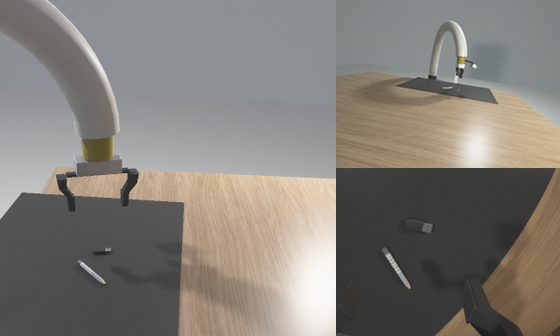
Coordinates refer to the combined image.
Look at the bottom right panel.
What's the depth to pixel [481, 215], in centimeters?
19.6
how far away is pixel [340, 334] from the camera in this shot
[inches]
13.8
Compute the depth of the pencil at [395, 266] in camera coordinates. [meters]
0.212
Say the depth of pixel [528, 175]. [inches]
6.7
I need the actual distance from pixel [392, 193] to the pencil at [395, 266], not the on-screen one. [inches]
4.2
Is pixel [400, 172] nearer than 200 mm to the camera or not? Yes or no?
Yes.
